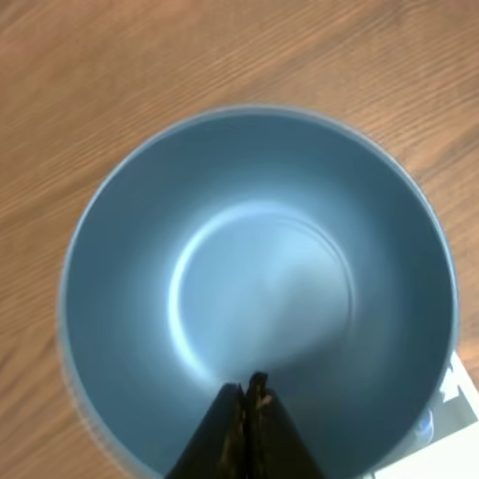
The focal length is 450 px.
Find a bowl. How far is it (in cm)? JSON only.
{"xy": [259, 255], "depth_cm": 25.2}
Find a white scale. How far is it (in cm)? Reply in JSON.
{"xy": [454, 459], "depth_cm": 24.2}
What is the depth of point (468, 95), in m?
0.280
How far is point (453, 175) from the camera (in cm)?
27.6
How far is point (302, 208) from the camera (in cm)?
24.7
